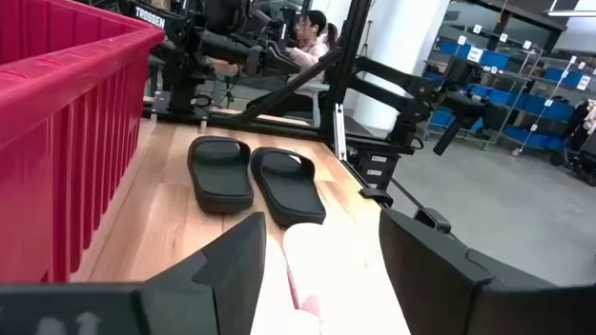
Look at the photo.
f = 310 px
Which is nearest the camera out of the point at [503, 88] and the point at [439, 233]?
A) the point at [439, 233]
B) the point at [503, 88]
A)

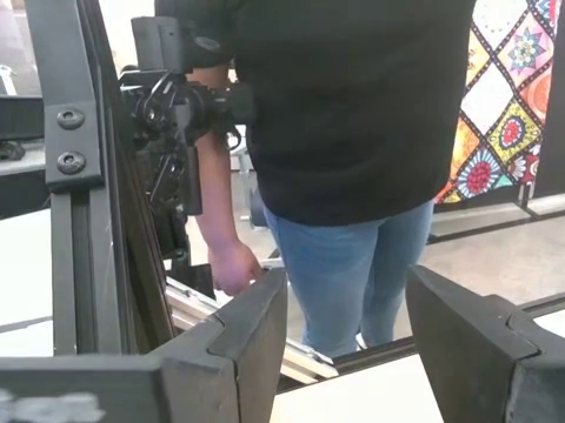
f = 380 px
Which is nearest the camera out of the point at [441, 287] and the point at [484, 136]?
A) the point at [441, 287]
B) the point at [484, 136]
A)

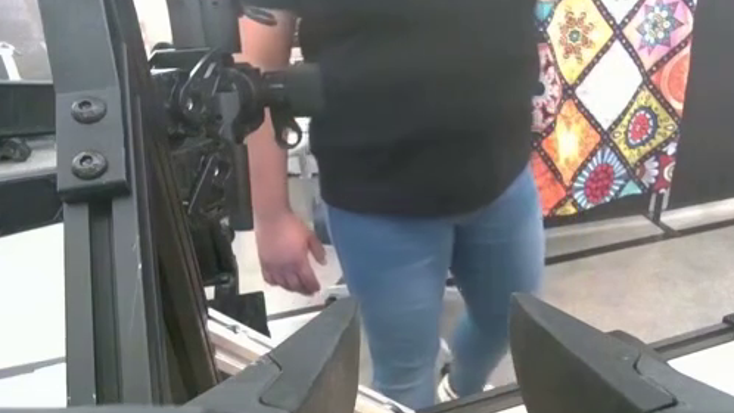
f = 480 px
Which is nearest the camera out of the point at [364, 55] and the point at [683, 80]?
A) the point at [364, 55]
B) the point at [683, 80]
A)

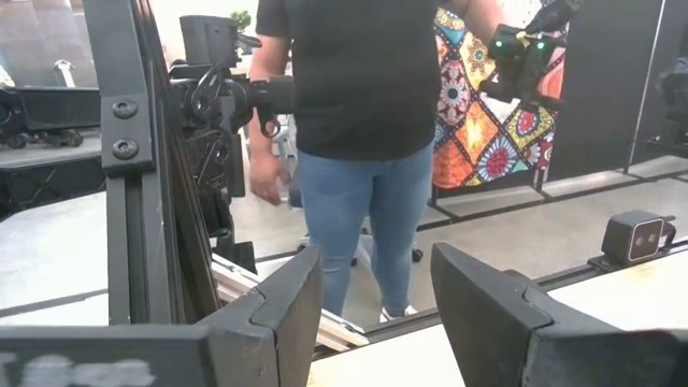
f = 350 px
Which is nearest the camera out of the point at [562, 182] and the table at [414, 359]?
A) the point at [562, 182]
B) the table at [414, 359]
B)

